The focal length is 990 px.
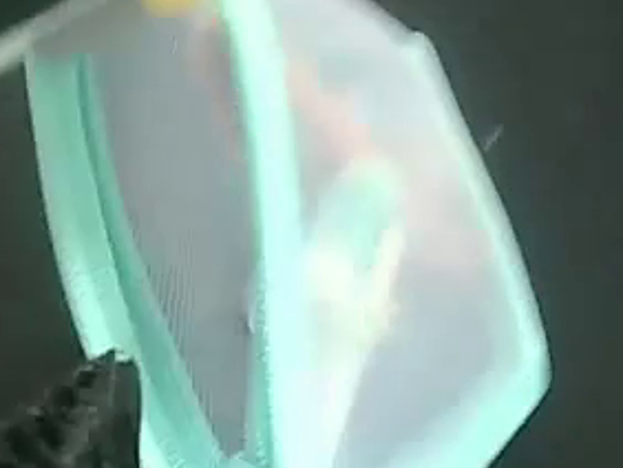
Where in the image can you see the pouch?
(392,268)

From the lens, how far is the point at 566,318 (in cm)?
33.3

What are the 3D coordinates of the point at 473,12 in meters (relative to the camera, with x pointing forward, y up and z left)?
(0.365, 0.080, -0.058)

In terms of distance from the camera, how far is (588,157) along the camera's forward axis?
0.361 m

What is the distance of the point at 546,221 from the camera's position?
0.344m

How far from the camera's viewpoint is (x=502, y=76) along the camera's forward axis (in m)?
0.360

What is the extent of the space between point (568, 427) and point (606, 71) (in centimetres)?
13.8

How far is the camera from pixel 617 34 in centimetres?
38.8

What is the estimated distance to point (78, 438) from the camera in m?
0.113

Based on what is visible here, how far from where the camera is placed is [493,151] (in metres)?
0.346

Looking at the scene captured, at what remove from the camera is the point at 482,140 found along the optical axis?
1.135ft

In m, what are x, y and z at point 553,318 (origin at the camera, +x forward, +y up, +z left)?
(0.331, -0.028, -0.079)

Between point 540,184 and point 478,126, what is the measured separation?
2.9cm
